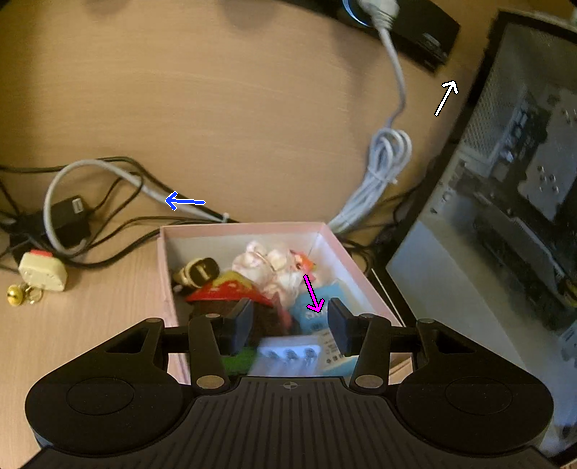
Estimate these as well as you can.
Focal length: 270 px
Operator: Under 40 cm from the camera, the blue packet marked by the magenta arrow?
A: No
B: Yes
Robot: B
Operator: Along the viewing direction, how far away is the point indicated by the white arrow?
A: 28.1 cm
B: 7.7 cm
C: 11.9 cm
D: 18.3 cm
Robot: A
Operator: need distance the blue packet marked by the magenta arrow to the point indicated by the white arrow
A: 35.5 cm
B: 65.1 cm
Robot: A
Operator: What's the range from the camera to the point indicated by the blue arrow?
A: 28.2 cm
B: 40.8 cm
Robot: A
